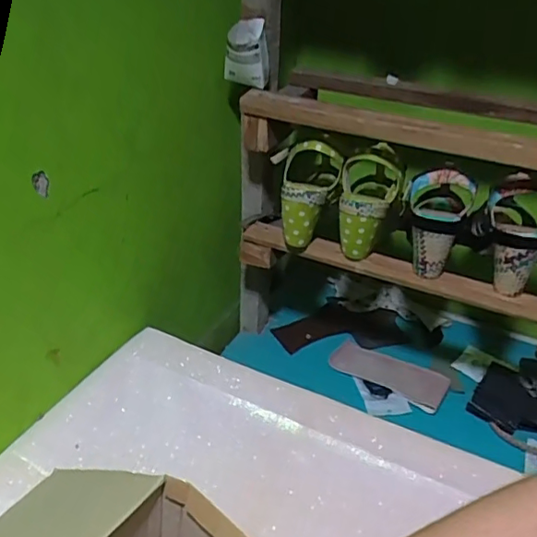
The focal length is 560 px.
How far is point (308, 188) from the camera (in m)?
0.735
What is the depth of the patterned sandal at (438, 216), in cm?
71.7
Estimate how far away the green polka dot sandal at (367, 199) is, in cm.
74.5
